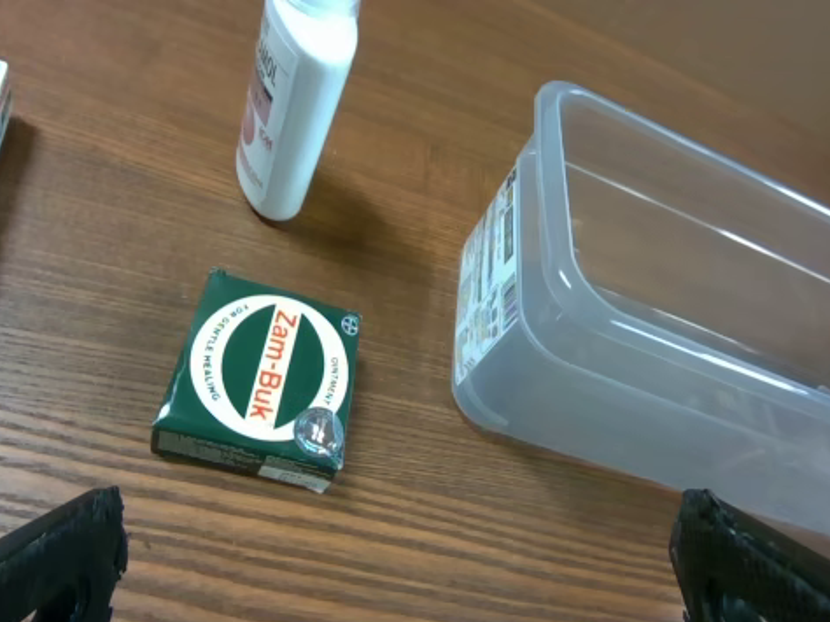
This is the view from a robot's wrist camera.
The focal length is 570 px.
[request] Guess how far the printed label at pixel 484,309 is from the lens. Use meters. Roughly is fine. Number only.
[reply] 0.23
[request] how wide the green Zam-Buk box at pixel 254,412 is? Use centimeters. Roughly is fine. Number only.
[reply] 6
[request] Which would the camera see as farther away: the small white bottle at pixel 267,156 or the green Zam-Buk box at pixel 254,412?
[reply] small white bottle
